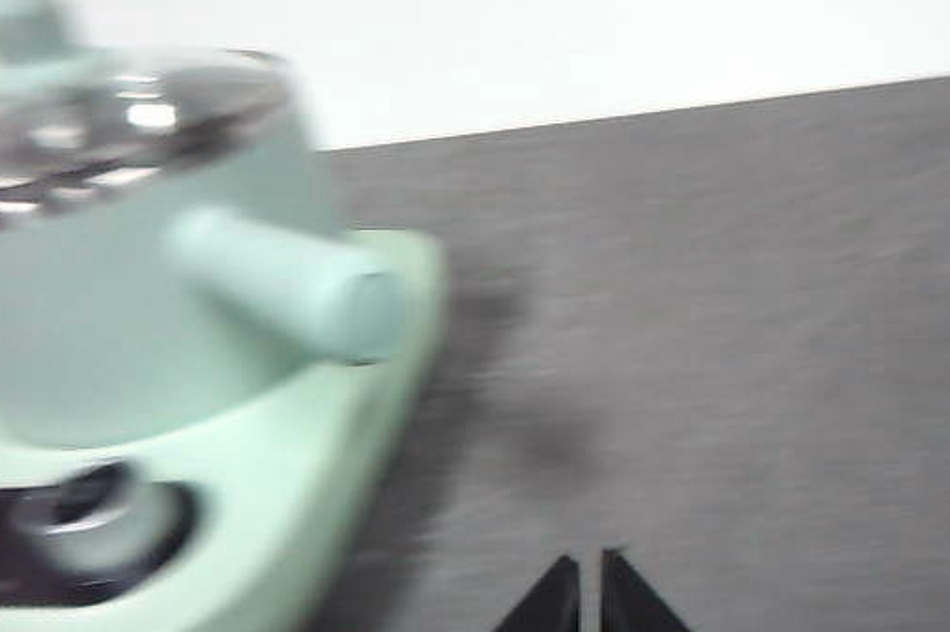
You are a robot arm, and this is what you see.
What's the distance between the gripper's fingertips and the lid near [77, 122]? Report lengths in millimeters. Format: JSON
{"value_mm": 263}
